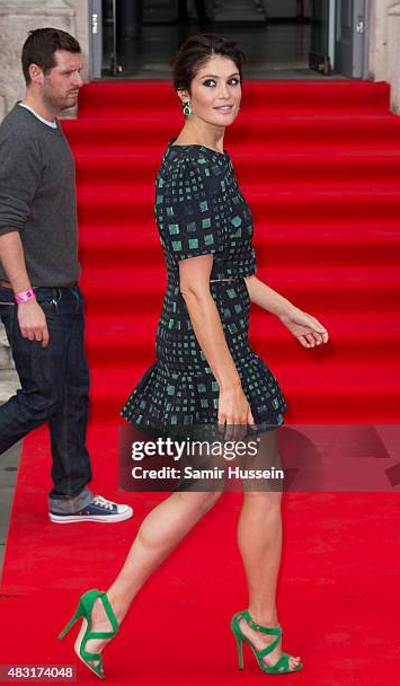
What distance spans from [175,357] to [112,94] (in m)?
5.81

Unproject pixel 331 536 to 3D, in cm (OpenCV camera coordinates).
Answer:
(55, 81, 586)

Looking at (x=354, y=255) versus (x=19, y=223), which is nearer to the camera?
(x=19, y=223)

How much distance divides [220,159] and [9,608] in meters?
1.87

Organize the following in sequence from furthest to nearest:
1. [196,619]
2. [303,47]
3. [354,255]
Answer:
[303,47] > [354,255] > [196,619]

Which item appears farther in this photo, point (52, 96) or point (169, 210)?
point (52, 96)

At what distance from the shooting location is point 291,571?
546 centimetres

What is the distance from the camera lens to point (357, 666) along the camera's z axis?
4605 millimetres

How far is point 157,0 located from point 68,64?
1762cm

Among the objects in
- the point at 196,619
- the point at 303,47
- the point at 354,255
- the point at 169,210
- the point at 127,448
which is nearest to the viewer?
the point at 169,210

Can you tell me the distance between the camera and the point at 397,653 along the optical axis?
469 centimetres

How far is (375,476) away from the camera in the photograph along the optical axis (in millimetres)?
6566

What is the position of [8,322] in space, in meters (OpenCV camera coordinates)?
(-0.77, -0.08, 5.63)

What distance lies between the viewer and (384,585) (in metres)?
5.34

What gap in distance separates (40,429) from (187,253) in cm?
328

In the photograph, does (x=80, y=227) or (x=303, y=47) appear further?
(x=303, y=47)

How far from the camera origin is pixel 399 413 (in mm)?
7551

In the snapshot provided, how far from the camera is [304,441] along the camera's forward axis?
7.15 metres

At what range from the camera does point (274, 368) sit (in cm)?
778

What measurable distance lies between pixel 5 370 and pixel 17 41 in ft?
7.64

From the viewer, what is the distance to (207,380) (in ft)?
14.3

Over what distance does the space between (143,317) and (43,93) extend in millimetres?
2721

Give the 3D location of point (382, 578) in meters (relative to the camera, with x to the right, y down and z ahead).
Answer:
(0.71, 0.91, 5.41)
